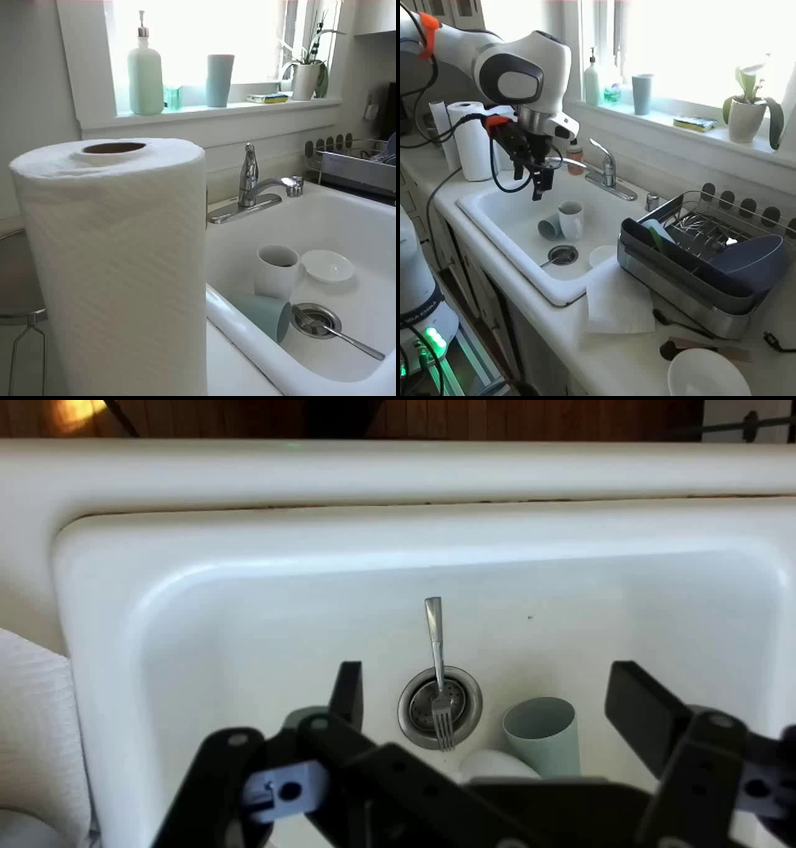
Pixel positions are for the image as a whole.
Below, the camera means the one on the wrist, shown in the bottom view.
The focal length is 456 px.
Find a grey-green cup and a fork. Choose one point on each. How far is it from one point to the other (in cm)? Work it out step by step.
Grey-green cup: at (546, 748), depth ≈ 53.2 cm
Fork: at (437, 649), depth ≈ 56.9 cm
Offset across the image ≈ 16.8 cm
Depth offset = 56.9 - 53.2 = 3.7 cm
Straight-line distance = √(offset across the image² + depth offset²) = √(16.8² + 3.7²) = 17.2 cm
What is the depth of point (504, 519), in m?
0.348
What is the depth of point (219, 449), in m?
0.311
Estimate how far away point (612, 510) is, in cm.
37.1
